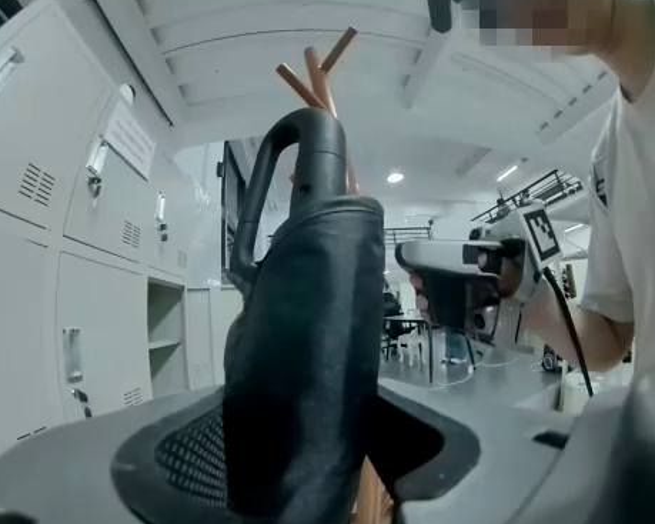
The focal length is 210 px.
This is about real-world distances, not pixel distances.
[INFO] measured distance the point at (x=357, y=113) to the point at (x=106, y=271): 195 cm.
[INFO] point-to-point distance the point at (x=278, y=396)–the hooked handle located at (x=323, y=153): 12 cm.
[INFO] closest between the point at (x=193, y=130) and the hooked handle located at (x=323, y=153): The hooked handle located at (x=323, y=153).
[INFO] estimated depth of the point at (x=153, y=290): 72 cm.
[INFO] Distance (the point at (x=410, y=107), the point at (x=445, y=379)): 288 cm.
